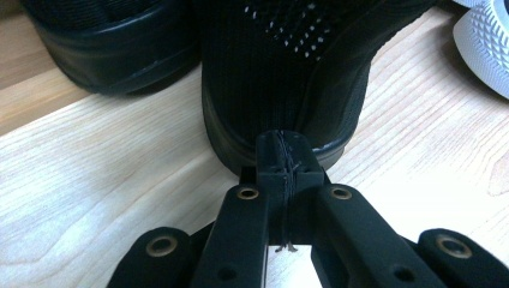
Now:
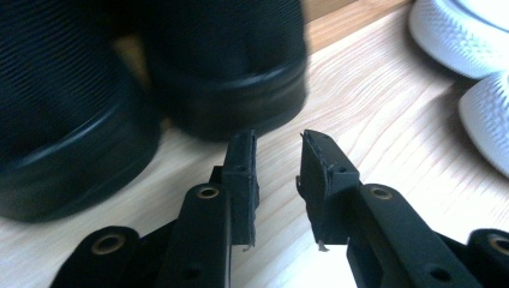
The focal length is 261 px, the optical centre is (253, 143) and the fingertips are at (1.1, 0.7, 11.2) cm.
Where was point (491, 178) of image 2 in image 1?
[476, 92]
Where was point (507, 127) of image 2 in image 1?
[491, 43]
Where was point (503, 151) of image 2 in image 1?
[491, 66]
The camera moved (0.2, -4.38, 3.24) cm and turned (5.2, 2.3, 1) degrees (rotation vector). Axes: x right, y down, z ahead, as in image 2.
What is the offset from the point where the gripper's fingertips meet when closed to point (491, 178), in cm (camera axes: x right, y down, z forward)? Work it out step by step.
In image 1: (476, 92)
Lens distortion: small
With the camera's turn undone = (476, 92) rotated by (-5.2, -2.3, -1) degrees = (455, 114)
Shift in y = 114 - 178 = -64 px
Pixels from centre = 114 - 143 = -29 px
Depth = (focal length * move down - pixels from centre * move ahead) / shift = (261 * (-4.38) - (-29) * 3.24) / (-64) = (-1143.18 - (-93.96)) / (-64) = -1049.22 / (-64) = 16.4 cm
Right of the camera: about 15.2 cm
Down from the camera: about 2.2 cm
From the fingertips = (right, down, depth) - fingertips = (15.2, 2.2, 16.4) - (1.1, 0.7, 11.2) = (14.1, 1.5, 5.2) cm
Would closing now pinch that exact spot? no
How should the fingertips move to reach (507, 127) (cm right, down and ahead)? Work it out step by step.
In image 1: (491, 43)
Lens distortion: small
With the camera's turn undone = (491, 43) rotated by (-5.2, -2.3, -1) degrees = (464, 68)
Shift in y = 68 - 127 = -59 px
Pixels from centre = 68 - 143 = -75 px
Depth = (focal length * move down - pixels from centre * move ahead) / shift = (261 * (-4.38) - (-75) * 3.24) / (-59) = (-1143.18 - (-243)) / (-59) = -900.18 / (-59) = 15.3 cm
Right of the camera = (x - centre x) * depth / focal length = (507 - 253) * 15.3 / 261 = 14.9 cm
Down from the camera = (y - centre y) * depth / focal length = (127 - 143) * 15.3 / 261 = -0.9 cm
From the fingertips = (right, down, depth) - fingertips = (14.9, -0.9, 15.3) - (1.1, 0.7, 11.2) = (13.8, -1.6, 4.1) cm
Would closing now pinch that exact spot? no
